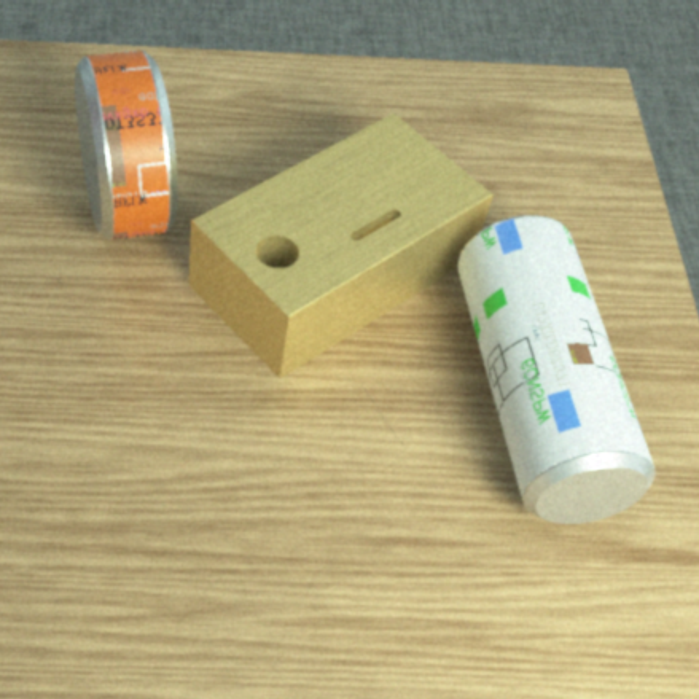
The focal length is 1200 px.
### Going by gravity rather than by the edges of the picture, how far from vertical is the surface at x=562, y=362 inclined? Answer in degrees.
76

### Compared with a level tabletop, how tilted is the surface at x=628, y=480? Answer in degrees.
90

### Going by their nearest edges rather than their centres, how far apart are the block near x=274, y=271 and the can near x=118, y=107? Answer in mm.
13

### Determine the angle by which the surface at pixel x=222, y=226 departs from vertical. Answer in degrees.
90

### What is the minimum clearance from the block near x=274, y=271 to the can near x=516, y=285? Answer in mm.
8

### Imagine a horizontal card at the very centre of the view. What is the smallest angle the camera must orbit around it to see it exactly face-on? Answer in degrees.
38

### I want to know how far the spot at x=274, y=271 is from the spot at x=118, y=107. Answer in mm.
99

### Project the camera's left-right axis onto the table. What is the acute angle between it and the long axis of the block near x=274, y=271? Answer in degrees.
42

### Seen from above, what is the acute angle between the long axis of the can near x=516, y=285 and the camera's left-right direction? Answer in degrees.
81

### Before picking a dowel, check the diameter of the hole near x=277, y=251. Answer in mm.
19

